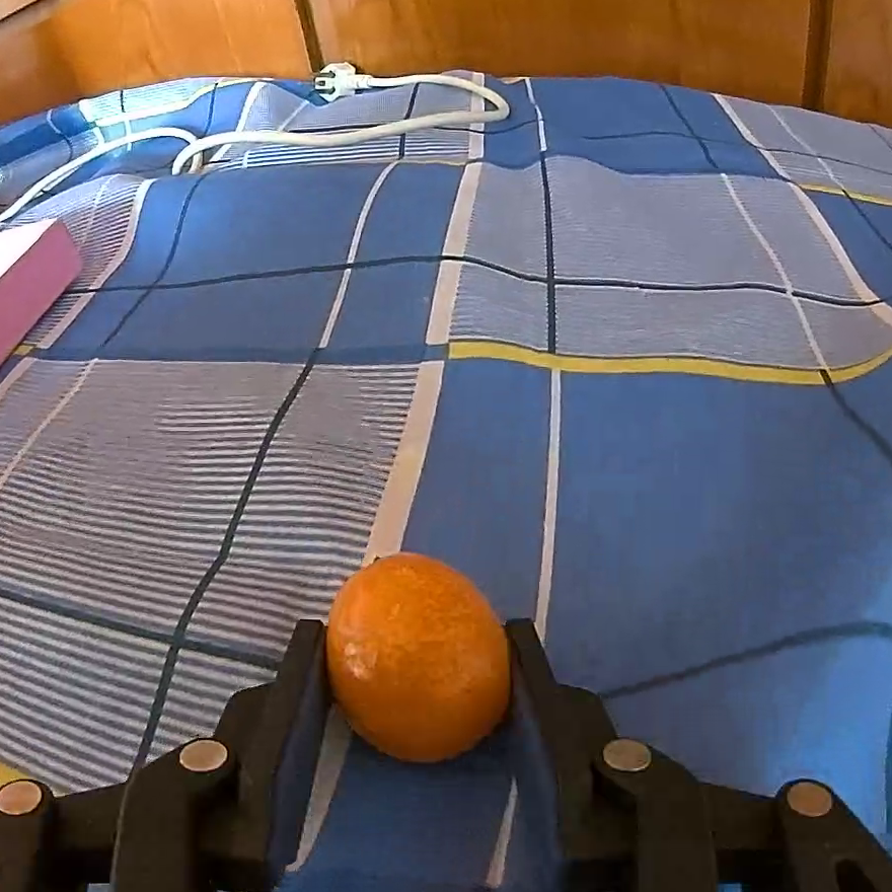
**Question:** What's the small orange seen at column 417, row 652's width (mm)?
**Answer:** ~31 millimetres

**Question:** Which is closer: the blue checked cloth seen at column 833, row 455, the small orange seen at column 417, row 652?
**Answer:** The small orange

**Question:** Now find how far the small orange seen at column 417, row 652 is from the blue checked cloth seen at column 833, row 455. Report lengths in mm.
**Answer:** ~130 millimetres

